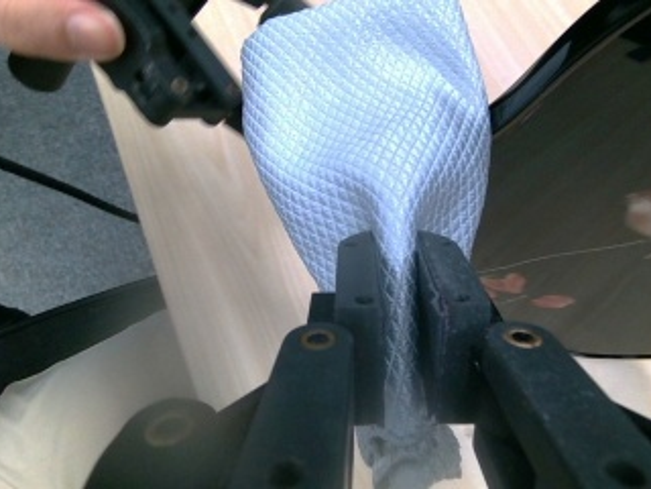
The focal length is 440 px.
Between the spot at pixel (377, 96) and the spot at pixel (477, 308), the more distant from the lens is the spot at pixel (377, 96).
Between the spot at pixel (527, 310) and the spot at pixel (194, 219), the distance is twenty-four centimetres.
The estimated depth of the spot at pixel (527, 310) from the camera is twenty centimetres.
